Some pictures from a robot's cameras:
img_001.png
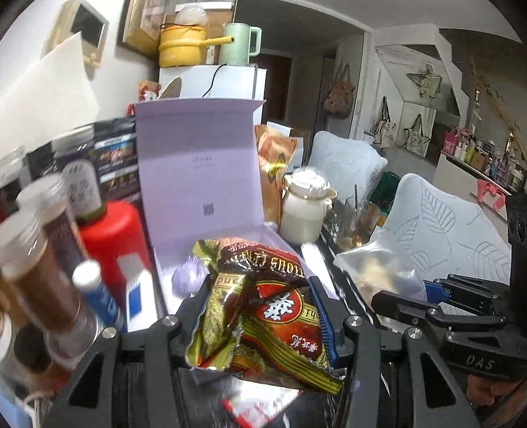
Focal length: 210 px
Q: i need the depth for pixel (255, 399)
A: Roughly 0.181 m
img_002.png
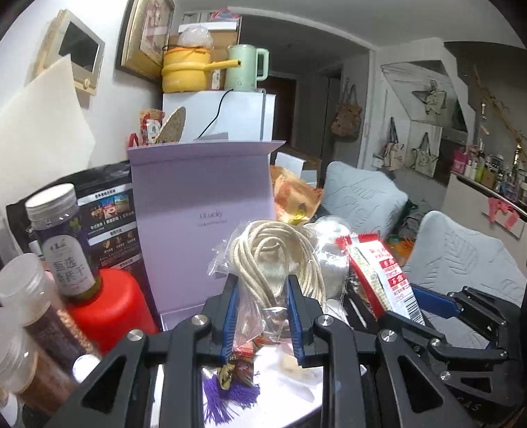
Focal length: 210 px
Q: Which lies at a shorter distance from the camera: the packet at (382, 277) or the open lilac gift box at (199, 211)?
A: The packet
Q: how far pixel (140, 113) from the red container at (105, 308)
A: Roughly 0.635 m
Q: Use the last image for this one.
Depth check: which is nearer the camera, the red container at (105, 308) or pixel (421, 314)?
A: Pixel (421, 314)
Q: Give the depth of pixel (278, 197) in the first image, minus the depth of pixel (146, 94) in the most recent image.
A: -0.299 m
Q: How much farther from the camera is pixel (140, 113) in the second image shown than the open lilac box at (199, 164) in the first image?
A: 0.210 m
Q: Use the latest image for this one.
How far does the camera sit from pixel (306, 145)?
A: Roughly 3.424 m
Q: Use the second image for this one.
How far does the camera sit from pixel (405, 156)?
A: Roughly 1.869 m
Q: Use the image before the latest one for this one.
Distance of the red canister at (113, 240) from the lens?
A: Roughly 0.207 m
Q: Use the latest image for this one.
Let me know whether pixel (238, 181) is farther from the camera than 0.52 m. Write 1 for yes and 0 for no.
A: 0
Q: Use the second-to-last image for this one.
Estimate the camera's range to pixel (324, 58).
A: Roughly 2.456 m
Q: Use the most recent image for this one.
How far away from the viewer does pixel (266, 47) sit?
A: Roughly 1.936 m
